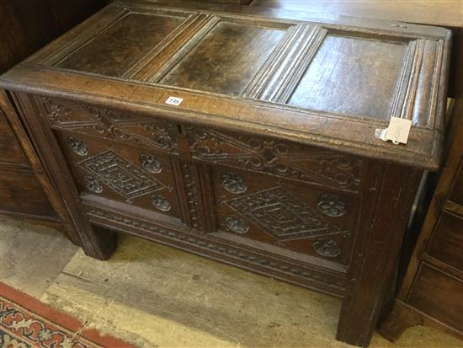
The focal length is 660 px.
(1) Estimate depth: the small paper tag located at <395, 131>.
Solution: around 60 in
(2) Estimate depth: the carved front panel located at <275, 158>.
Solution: around 64 in
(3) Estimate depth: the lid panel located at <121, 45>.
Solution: around 75 in
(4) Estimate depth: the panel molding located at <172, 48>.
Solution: around 73 in
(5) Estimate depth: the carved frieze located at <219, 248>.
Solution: around 78 in
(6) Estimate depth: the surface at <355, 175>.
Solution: around 62 in
